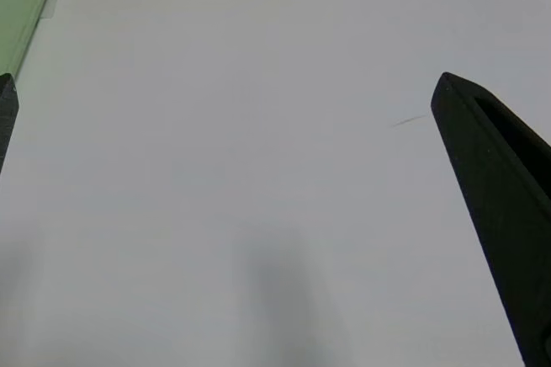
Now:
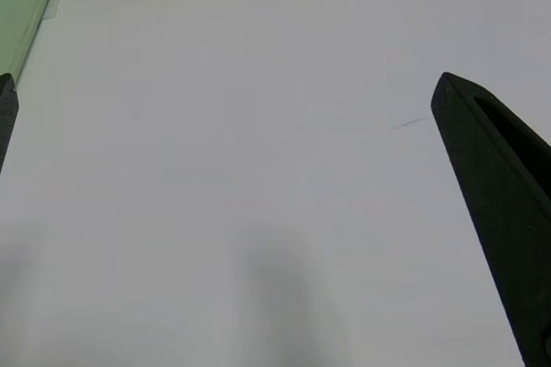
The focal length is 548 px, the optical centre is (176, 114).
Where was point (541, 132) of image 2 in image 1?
[539, 130]
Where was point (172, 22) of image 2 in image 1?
[170, 21]
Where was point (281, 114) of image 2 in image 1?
[279, 112]
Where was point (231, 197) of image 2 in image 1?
[229, 195]
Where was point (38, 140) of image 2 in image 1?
[36, 140]
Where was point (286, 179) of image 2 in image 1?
[284, 178]
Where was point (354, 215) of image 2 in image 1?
[352, 213]
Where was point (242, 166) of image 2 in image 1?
[240, 164]
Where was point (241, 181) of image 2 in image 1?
[239, 179]
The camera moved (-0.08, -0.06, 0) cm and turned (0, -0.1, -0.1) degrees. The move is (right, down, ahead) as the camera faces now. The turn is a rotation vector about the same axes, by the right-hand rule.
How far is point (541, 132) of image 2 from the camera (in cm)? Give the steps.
Match in image 1: (539, 130)
Lens distortion: small
With the camera's turn undone = (539, 130) rotated by (0, 0.1, 0.1) degrees = (540, 131)
Parallax in x = 540 - 541 = -1 px, too small to triangulate
Depth by eye ≈ 26.5 cm
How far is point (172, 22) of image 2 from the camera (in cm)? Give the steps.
Match in image 1: (170, 21)
Lens distortion: small
With the camera's turn undone = (170, 21) rotated by (0, 0.1, 0.1) degrees = (171, 21)
Parallax in x = 171 - 172 = -1 px, too small to triangulate
Depth by eye ≈ 33.7 cm
